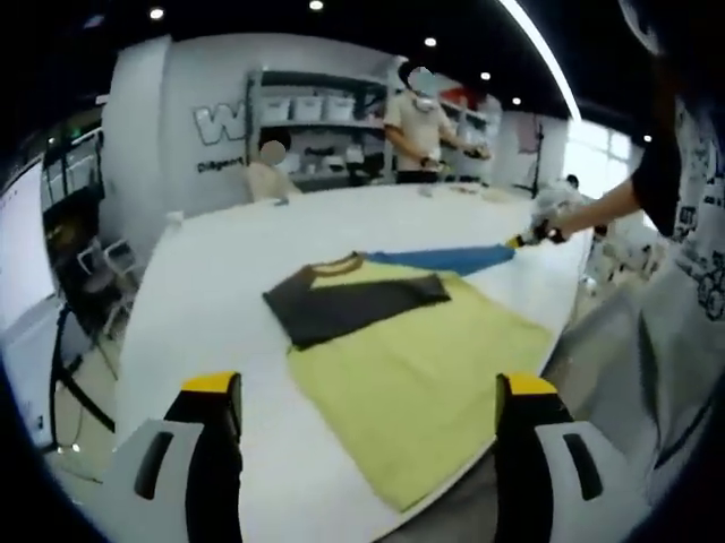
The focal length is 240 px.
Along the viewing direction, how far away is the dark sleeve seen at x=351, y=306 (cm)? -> 39.8
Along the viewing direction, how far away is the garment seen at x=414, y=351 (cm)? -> 31.9
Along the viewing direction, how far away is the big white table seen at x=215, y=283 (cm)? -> 44.3
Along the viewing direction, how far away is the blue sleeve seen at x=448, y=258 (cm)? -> 56.9
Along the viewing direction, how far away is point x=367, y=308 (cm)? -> 39.5
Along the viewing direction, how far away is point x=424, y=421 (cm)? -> 22.5
